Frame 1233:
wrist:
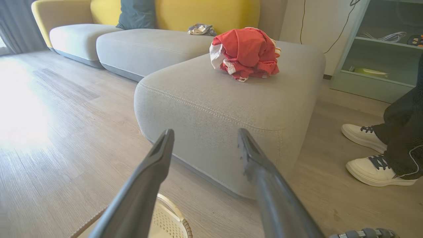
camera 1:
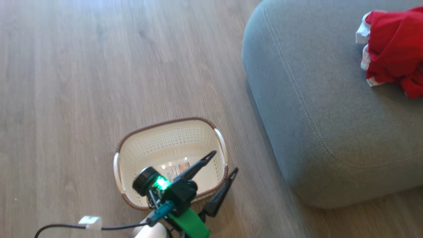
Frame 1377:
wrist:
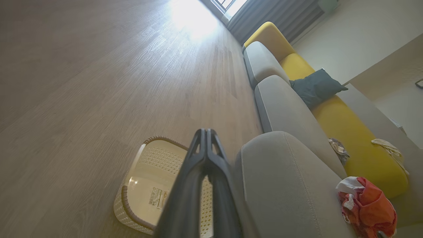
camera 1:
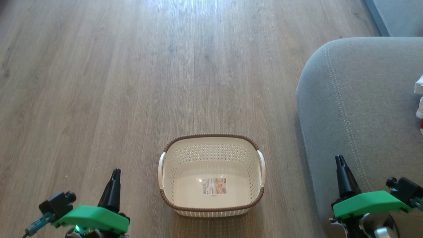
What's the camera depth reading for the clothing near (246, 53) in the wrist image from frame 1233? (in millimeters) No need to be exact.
about 457 mm
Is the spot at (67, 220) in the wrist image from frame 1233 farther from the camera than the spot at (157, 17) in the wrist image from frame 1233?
no
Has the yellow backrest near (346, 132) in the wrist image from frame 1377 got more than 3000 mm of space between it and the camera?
no
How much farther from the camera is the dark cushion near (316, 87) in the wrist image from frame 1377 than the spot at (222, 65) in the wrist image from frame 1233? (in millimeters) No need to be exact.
1119 mm
